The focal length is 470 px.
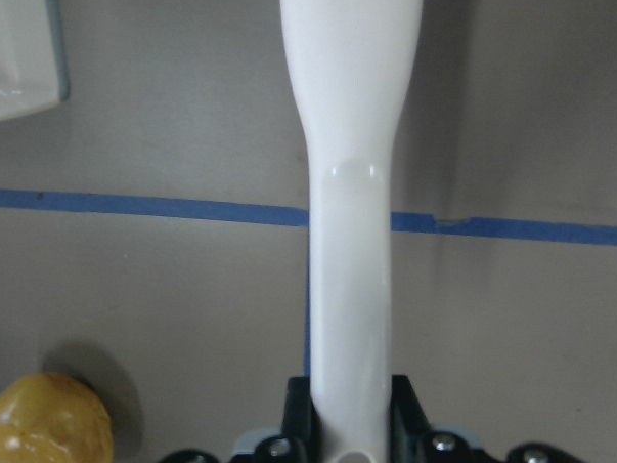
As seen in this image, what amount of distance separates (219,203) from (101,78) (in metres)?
0.075

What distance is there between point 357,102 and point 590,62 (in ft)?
0.396

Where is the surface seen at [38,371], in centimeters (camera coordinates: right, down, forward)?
(-16.6, 8.6, 29.2)

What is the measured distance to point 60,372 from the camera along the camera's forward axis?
290 mm

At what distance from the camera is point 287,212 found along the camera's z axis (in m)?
0.228

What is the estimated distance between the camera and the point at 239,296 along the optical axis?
252 millimetres

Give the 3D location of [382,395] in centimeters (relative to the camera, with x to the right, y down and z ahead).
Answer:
(2.1, 4.7, 13.4)

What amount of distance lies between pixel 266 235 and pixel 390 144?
0.373 feet

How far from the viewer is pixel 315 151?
0.131 meters

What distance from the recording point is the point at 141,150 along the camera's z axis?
0.221m

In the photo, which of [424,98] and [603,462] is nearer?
[424,98]

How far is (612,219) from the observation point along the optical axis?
0.214 metres

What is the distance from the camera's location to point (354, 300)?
131 mm

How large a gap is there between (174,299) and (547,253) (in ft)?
0.629

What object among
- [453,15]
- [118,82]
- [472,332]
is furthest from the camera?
[472,332]

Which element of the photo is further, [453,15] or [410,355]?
[410,355]

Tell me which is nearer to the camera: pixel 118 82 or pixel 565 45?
pixel 565 45

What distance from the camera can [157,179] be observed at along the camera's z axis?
0.227m

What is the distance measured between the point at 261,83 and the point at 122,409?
0.729ft

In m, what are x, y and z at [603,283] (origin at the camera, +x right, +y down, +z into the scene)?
(0.144, 0.025, 0.229)

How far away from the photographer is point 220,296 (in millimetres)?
253

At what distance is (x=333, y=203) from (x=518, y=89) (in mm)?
115

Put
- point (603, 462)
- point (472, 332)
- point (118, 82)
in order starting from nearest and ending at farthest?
1. point (118, 82)
2. point (472, 332)
3. point (603, 462)
